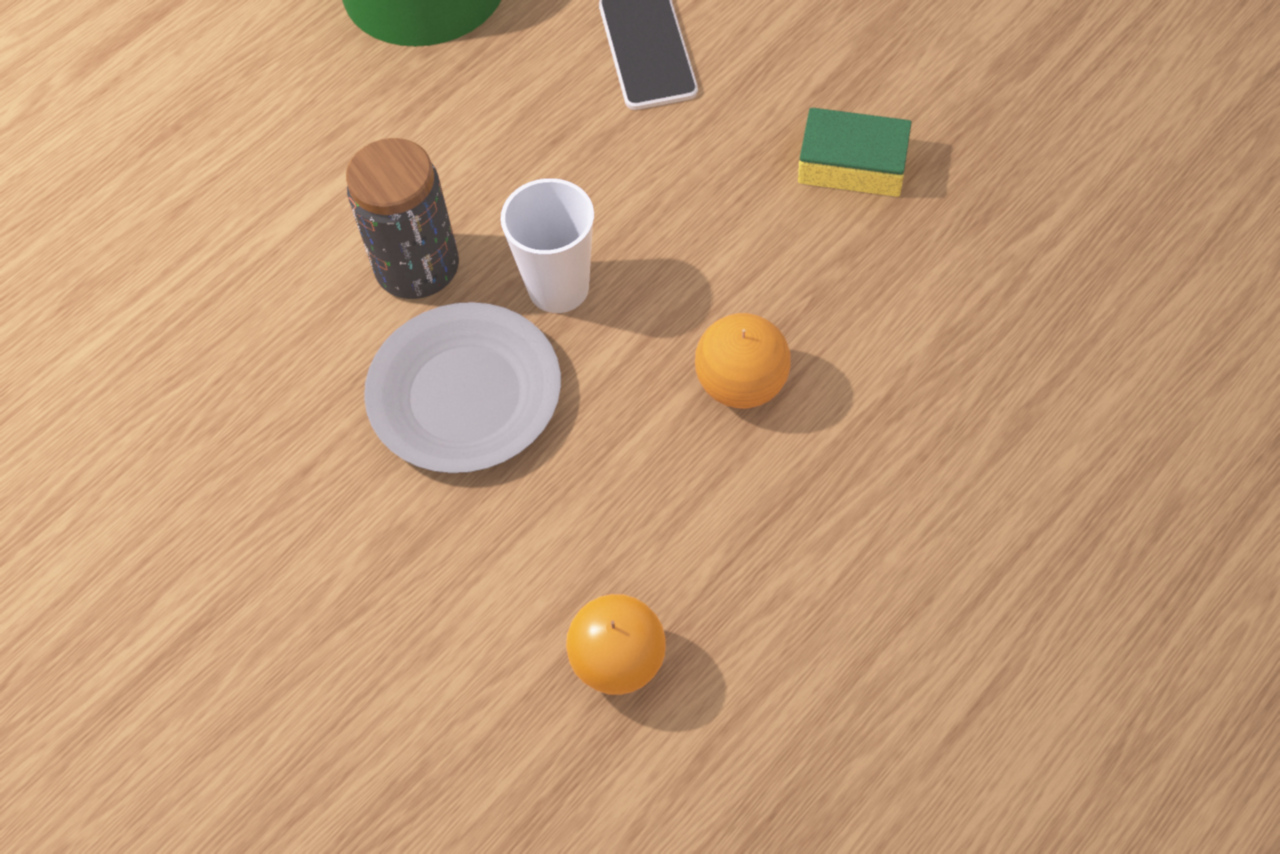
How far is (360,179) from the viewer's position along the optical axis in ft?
3.962

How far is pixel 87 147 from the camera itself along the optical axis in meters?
1.412

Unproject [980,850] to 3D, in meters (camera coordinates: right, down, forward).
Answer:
(0.241, 0.300, 1.065)

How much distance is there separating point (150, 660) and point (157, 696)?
0.101 feet

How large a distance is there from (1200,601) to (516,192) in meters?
0.628

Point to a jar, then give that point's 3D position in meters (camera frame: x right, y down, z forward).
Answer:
(402,218), at (-0.191, -0.168, 1.210)

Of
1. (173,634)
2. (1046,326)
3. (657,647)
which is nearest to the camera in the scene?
(657,647)

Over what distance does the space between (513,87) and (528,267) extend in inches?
10.69

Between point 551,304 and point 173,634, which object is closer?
point 173,634

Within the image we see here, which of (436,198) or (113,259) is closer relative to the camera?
(436,198)

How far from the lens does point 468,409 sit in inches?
49.31

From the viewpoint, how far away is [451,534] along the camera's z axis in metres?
1.202

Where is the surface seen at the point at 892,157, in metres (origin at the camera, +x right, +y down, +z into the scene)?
(0.222, -0.236, 1.319)

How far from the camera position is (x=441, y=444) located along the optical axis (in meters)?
1.234

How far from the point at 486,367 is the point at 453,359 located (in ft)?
0.098

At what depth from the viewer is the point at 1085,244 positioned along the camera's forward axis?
131.1 centimetres

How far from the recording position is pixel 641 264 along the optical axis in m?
1.321

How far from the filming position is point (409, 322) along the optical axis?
1280 mm

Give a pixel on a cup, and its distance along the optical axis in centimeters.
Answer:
(547,228), 128.3 centimeters
